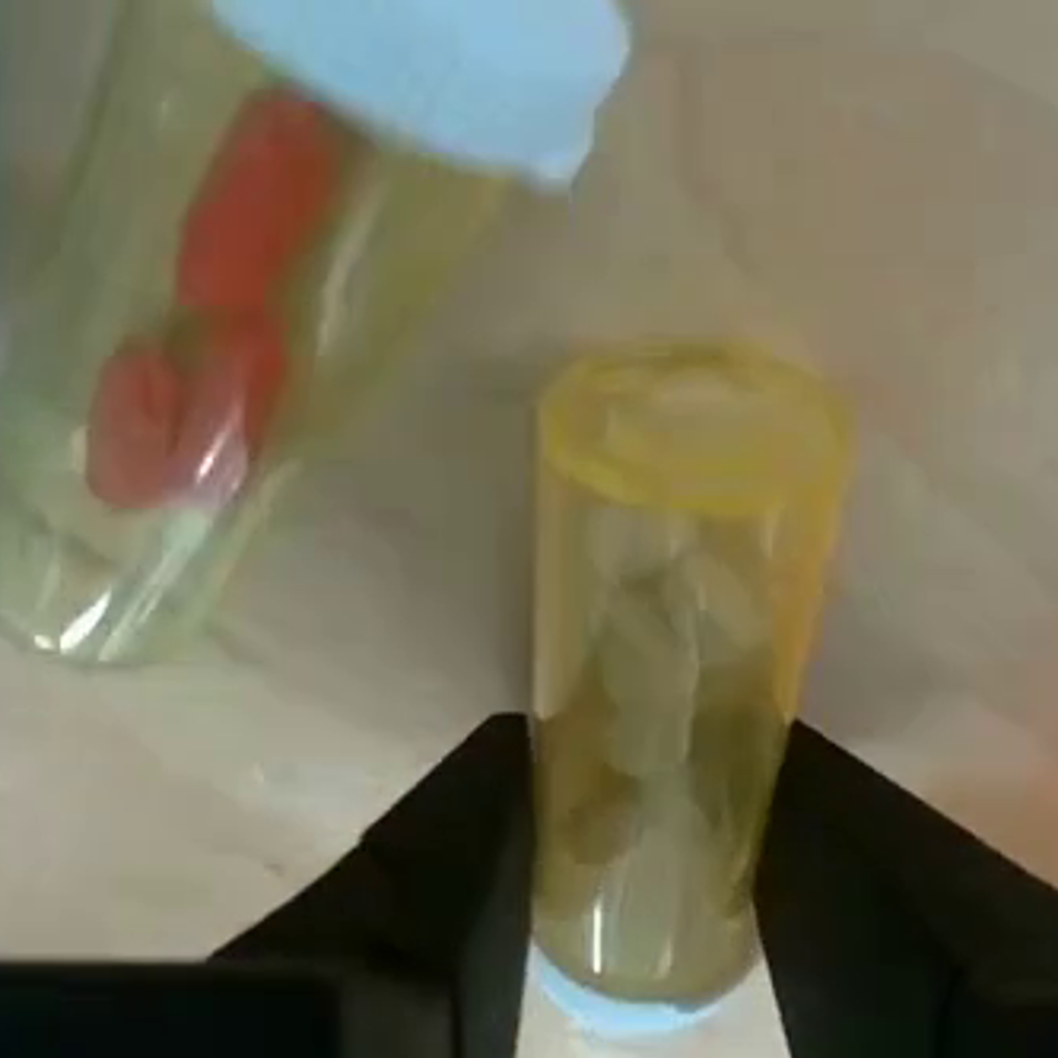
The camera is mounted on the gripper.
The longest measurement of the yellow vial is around 6.7 cm.
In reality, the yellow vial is 2.5 cm wide.
